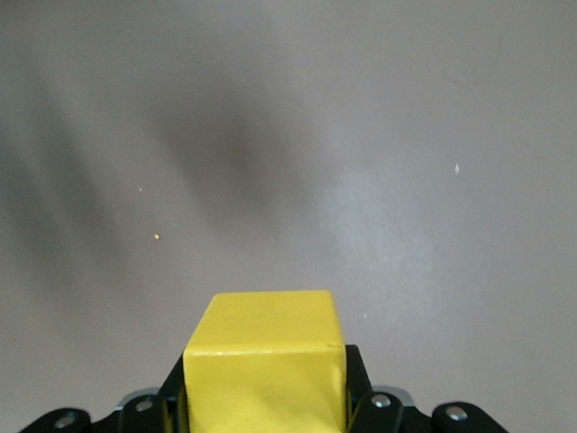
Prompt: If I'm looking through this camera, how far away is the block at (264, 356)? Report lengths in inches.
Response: roughly 5.1 in

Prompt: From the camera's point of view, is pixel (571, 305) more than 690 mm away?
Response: no

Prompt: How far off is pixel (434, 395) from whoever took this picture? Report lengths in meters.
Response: roughly 0.379 m

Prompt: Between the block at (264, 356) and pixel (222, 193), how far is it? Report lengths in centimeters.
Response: roughly 24.6 cm

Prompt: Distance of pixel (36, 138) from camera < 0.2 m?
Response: no

